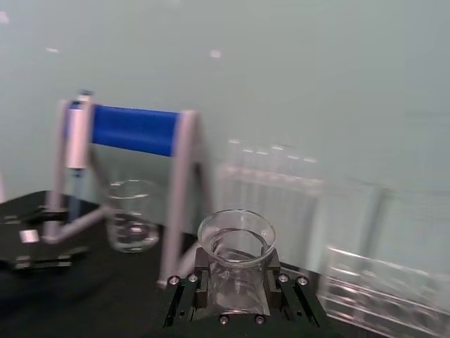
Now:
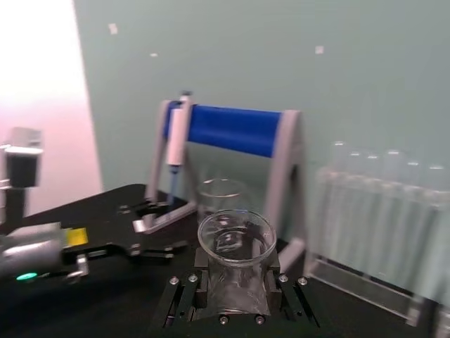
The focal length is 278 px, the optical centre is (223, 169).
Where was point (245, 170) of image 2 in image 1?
[156, 170]
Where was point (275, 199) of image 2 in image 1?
[178, 196]
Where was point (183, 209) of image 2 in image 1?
[92, 214]
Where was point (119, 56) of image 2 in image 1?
[9, 49]
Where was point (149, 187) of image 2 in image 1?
[52, 194]
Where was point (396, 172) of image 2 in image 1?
[281, 166]
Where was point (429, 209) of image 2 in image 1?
[310, 196]
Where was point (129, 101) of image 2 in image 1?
[26, 100]
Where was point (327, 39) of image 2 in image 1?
[221, 46]
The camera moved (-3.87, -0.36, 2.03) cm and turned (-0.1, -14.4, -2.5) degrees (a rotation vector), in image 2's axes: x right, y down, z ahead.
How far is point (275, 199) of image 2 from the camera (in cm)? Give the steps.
Same point in image 1: (178, 196)
Lens distortion: small
Corrected for the turn = (178, 196) rotated by (0.1, 14.4, 2.5) degrees = (247, 195)
Shift in x = 247 - 275 = -28 px
Pixels from centre = 247 - 223 = 24 px
Depth = (focal length * move right - pixels from centre * move ahead) / shift = (278 * (-3.87) - 24 * 2.03) / (-28) = (-1075.86 - 48.72) / (-28) = -1124.58 / (-28) = 40.2 cm
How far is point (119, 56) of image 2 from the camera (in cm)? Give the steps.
Same point in image 1: (9, 49)
Lens distortion: small
Corrected for the turn = (9, 49) rotated by (0.1, 14.4, 2.5) degrees = (108, 58)
Shift in x = 108 - 119 = -11 px
Pixels from centre = 108 - 223 = -115 px
Depth = (focal length * move right - pixels from centre * move ahead) / shift = (278 * (-3.87) - (-115) * 2.03) / (-11) = (-1075.86 - (-233.45)) / (-11) = -842.41 / (-11) = 76.6 cm
